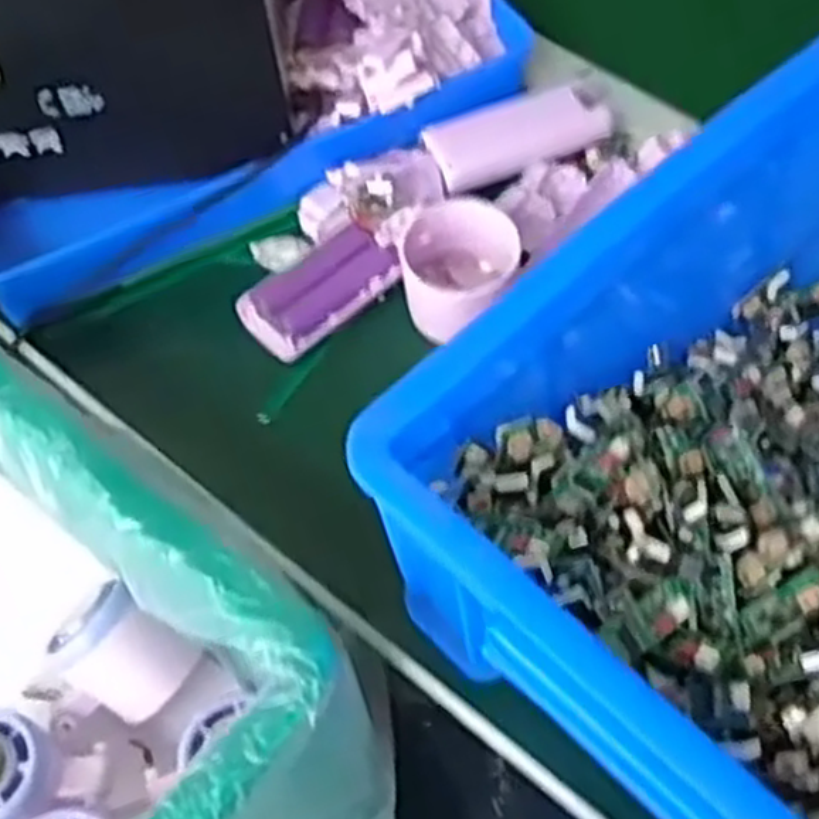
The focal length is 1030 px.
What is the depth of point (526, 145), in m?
0.556
